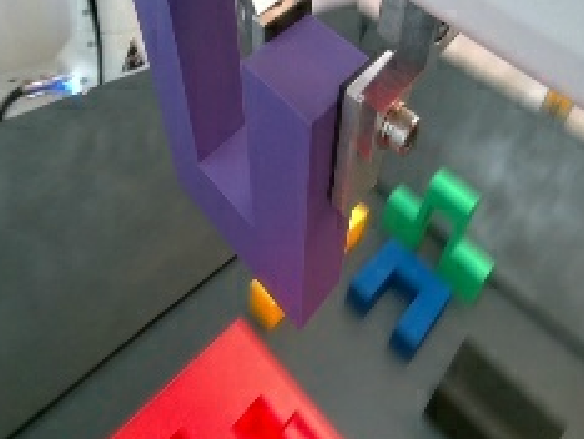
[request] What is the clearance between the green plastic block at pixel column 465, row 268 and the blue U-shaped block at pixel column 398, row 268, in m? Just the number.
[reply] 0.033
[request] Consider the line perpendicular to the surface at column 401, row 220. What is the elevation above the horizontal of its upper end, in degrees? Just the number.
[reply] 1
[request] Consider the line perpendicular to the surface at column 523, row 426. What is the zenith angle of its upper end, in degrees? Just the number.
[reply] 51
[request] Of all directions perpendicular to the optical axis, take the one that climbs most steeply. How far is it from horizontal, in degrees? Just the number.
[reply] 50
